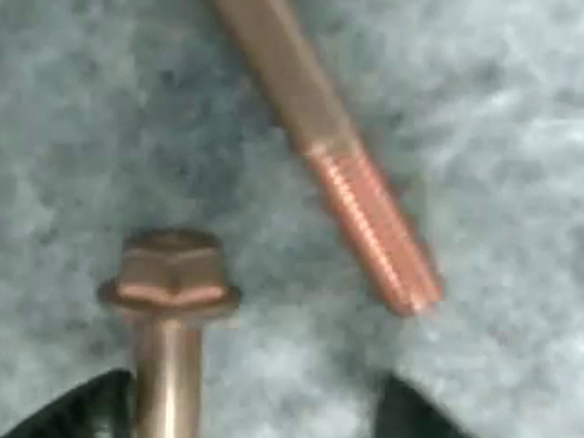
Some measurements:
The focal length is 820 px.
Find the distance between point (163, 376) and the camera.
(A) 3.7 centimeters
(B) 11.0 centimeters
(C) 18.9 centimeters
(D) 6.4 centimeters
(B)
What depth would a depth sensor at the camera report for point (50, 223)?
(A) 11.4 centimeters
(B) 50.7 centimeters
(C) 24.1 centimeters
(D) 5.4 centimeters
(A)
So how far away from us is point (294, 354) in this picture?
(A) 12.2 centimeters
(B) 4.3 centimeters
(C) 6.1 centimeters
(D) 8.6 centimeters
(A)
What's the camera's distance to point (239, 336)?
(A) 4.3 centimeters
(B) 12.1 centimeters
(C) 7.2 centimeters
(B)
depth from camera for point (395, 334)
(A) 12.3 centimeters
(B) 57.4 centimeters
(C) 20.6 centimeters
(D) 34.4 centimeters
(A)
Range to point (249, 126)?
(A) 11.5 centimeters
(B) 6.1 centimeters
(A)
